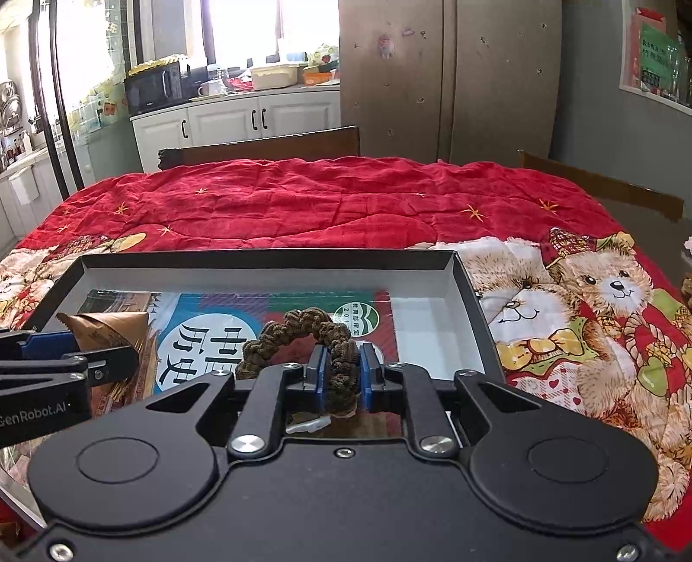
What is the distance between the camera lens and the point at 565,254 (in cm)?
26.4

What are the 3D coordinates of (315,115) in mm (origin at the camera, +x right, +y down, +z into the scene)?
(-149, -803, 1508)

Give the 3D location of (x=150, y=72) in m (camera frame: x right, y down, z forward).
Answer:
(-1.156, -1.192, 1.390)

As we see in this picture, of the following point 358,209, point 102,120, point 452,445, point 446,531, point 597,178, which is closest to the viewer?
point 446,531

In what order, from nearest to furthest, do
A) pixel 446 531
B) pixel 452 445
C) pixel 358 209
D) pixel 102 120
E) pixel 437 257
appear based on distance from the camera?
pixel 446 531 < pixel 452 445 < pixel 437 257 < pixel 358 209 < pixel 102 120

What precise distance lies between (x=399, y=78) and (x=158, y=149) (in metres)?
1.500

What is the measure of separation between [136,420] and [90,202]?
560 millimetres

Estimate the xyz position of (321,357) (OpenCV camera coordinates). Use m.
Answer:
(-0.008, 0.030, 0.112)

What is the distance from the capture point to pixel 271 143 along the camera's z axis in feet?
2.020

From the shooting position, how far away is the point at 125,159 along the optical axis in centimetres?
171.7

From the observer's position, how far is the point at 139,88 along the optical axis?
1458mm

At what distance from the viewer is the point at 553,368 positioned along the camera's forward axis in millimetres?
166

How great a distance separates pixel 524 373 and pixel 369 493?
0.552 ft

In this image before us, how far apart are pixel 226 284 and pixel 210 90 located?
6.016 ft

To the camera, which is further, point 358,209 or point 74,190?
point 74,190

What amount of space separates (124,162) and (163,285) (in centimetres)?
213.5

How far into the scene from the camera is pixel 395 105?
112.5 centimetres

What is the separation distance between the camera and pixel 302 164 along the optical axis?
1.448ft

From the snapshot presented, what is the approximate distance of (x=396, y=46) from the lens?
3.221ft

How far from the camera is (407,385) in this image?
8.2cm

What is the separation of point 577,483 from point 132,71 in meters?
2.334

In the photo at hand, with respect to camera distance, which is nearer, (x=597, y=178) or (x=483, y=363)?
(x=483, y=363)

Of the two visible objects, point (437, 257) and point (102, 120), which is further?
point (102, 120)
